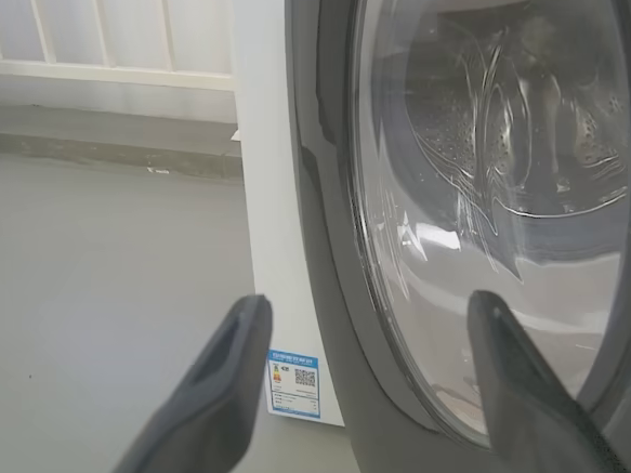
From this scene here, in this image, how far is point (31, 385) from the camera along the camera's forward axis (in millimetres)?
841

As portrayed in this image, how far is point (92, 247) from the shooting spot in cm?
119.5

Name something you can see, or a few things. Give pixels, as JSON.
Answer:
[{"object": "white railing", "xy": [63, 70]}]

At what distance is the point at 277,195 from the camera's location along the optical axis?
64.1cm

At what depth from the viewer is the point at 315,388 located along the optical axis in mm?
780

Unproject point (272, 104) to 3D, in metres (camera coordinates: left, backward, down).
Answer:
(0.044, -0.582, -0.142)

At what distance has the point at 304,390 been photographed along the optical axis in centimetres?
79.5

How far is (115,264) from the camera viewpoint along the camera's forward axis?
44.63 inches

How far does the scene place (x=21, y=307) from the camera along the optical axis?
1008 mm

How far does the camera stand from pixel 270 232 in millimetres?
678
